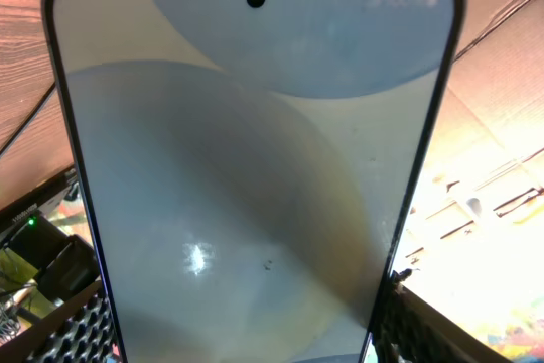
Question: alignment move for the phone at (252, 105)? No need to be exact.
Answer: Right: 1 centimeter, up: 6 centimeters

